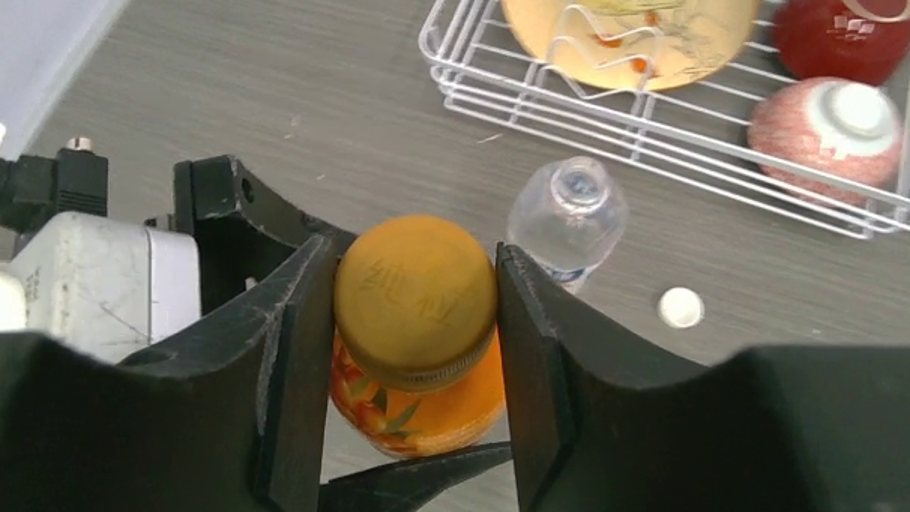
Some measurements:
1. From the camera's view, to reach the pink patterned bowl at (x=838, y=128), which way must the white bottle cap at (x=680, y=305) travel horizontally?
right
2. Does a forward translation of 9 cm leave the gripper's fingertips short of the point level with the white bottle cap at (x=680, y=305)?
Yep
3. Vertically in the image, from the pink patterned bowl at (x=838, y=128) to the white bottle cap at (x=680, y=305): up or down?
down
